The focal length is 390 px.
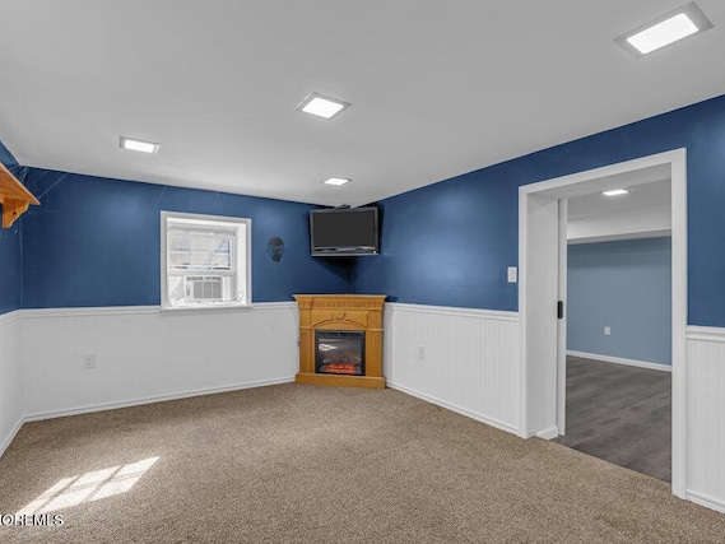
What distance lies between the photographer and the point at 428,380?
4.13m

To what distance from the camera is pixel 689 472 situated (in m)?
2.33

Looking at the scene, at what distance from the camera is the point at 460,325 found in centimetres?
378

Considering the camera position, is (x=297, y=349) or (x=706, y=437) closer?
(x=706, y=437)

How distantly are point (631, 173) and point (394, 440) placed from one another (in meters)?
2.53

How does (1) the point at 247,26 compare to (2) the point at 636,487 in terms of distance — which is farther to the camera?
(2) the point at 636,487

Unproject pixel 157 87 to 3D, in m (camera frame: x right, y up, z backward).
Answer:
(-1.09, 0.98, -2.02)

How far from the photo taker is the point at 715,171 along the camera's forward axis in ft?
7.44

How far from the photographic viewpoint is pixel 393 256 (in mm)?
4693

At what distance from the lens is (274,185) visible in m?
4.12

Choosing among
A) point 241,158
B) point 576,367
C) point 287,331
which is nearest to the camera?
point 241,158

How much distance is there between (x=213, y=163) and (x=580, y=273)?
6.25 metres

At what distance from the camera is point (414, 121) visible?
2548 millimetres

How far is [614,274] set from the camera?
6.47 meters

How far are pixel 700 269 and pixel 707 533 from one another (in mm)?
1369

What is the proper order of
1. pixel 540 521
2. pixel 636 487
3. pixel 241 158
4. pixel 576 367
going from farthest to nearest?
pixel 576 367 → pixel 241 158 → pixel 636 487 → pixel 540 521

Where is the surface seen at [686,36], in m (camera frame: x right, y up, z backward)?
(1.36, 0.99, -1.70)

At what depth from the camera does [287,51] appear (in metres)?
1.73

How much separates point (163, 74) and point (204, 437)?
259 centimetres

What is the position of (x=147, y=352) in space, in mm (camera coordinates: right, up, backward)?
(-2214, -826, -3889)

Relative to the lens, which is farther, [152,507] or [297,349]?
[297,349]

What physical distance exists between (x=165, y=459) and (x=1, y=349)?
4.84 ft

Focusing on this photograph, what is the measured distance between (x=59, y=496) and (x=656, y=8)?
3.72 meters
